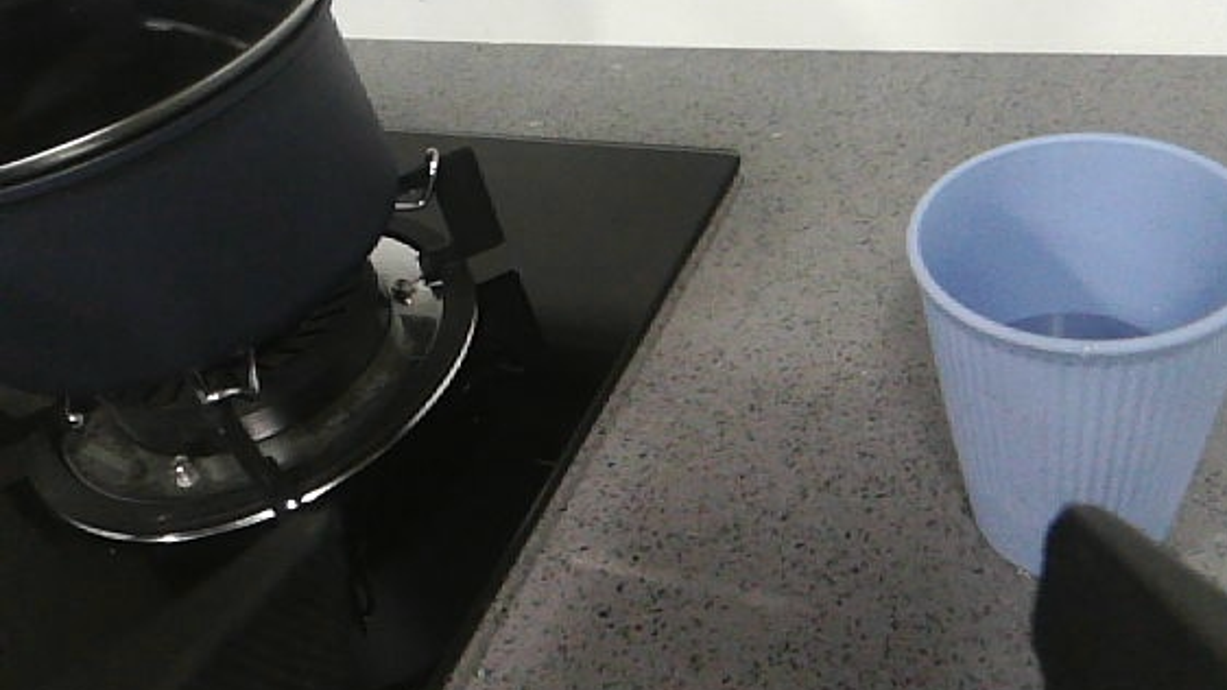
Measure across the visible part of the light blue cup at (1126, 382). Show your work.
Actual size: about 11.2 cm
Endpoints: (1068, 137), (1163, 536)
Apparent size = sqrt((1163 - 1068)^2 + (536 - 137)^2) = 410 px
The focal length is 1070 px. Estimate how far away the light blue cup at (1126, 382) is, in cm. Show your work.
Depth = focal length * actual size / apparent size = 1070 * 11.2 / 410 = 29.2 cm
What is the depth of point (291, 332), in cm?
37.9
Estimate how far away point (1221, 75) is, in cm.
47.0
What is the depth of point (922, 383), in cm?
37.3
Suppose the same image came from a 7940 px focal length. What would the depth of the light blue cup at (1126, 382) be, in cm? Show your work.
Depth = focal length * actual size / apparent size = 7940 * 11.2 / 410 = 216.9 cm
